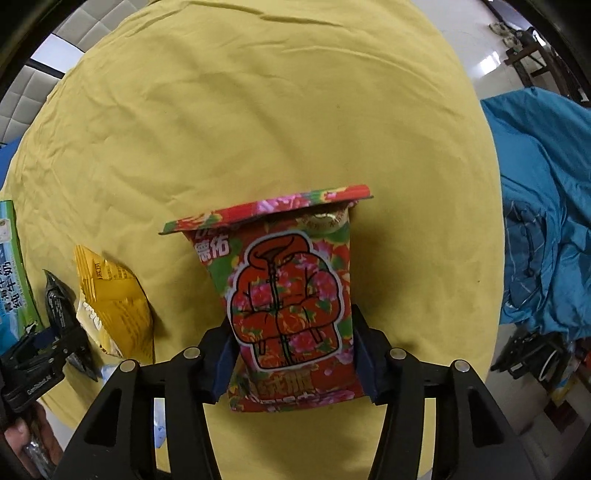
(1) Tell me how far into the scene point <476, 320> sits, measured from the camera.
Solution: 9.9 centimeters.
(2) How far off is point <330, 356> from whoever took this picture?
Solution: 8.0 centimeters.
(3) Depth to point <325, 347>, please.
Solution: 7.9 centimeters.
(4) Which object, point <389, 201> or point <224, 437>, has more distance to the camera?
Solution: Point <224, 437>.
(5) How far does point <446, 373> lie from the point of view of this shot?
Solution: 5.9 centimeters.
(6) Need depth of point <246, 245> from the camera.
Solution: 7.5 centimeters.
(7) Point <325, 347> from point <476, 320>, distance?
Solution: 10.0 centimeters.
